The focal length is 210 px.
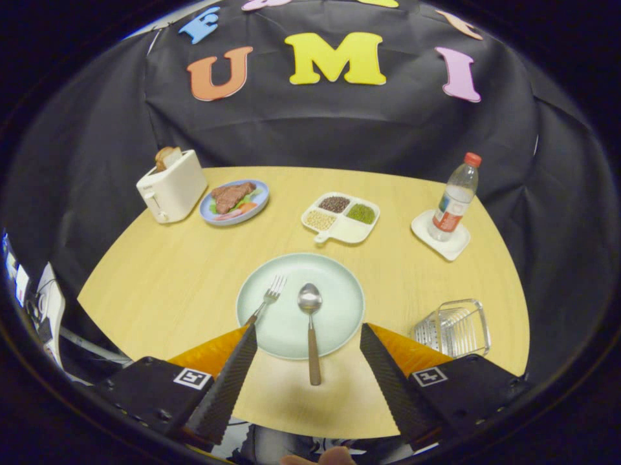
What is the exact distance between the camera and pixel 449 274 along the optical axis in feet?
1.125

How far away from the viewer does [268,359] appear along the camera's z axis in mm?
248

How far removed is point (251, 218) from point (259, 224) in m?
0.039

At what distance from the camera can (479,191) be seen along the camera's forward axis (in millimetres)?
706

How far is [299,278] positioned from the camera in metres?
0.360

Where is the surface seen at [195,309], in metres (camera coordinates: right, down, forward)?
(-0.210, 0.159, 0.310)

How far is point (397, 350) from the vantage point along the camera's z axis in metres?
0.092

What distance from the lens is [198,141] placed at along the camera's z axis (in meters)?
0.797

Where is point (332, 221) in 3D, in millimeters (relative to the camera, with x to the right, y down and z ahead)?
(50, -29, 467)

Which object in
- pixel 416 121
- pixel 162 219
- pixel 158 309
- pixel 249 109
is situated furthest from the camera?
pixel 249 109

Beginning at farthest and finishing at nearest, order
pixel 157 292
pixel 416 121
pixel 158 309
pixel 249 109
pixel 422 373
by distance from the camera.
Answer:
1. pixel 249 109
2. pixel 416 121
3. pixel 157 292
4. pixel 158 309
5. pixel 422 373

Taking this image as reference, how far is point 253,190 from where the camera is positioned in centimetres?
57.7

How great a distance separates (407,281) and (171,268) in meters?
0.493

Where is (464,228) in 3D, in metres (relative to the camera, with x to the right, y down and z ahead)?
(0.399, -0.015, 0.432)

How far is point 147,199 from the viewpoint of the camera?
1.360ft

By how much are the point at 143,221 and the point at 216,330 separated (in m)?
0.538

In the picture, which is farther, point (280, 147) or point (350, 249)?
point (280, 147)

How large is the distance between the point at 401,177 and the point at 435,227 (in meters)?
0.323

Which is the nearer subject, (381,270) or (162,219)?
(381,270)

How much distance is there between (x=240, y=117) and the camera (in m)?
0.709

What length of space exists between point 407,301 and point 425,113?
76.2cm

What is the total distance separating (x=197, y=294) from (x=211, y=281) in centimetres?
4.2

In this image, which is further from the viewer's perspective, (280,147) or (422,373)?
(280,147)
